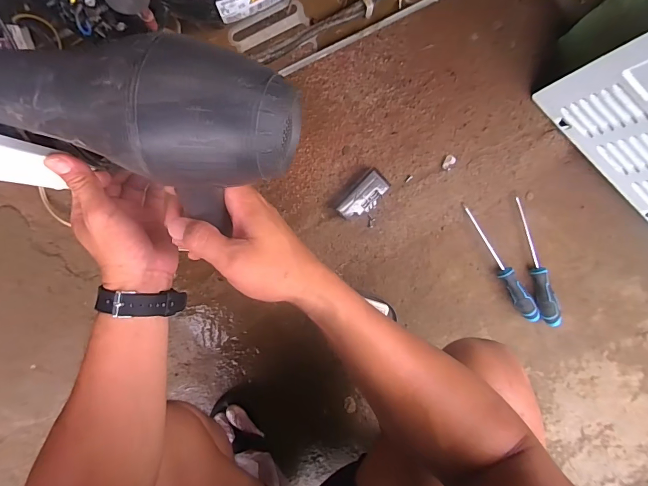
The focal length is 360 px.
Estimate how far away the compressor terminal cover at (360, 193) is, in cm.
64.8
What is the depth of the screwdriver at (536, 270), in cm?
67.0
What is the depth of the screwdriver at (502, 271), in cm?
66.8
